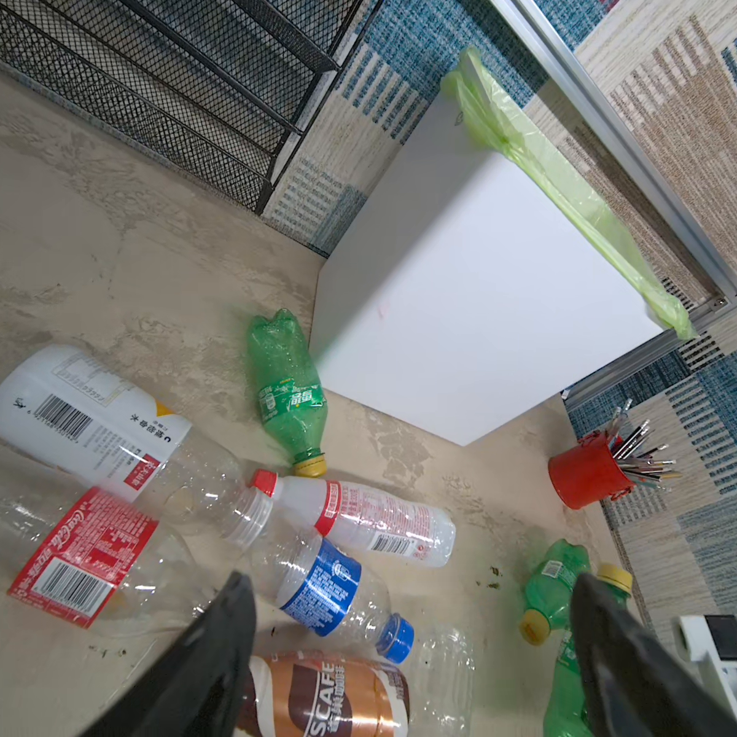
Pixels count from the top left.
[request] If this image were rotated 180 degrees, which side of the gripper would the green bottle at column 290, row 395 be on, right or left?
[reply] right
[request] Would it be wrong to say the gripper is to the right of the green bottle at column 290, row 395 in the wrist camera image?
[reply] no
